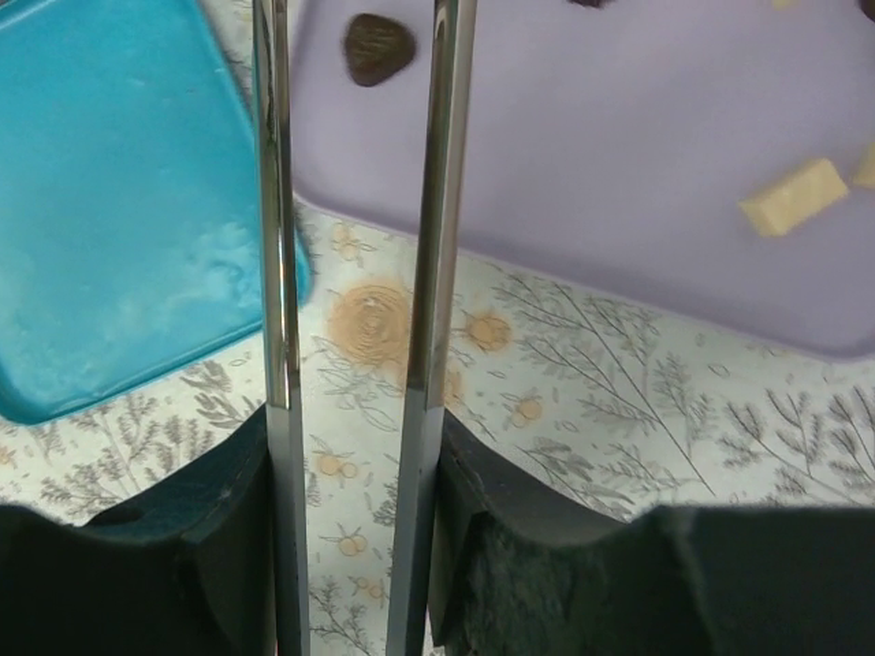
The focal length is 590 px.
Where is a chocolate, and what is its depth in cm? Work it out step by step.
Position in the image: (379, 40)
Edge pixels: (345, 50), (414, 50)
Span in pixels = 414 − 345 = 69 px
True span ≈ 3.1 cm
Distance from the camera = focal length × true span / span in pixels = 590 × 3.1 / 69 = 26.5 cm
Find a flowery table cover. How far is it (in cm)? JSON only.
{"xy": [648, 410], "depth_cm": 29.1}
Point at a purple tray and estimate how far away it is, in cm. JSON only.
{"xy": [656, 103], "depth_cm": 26.3}
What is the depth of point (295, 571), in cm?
10.9
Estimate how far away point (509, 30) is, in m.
0.26
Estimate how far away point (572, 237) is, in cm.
27.6
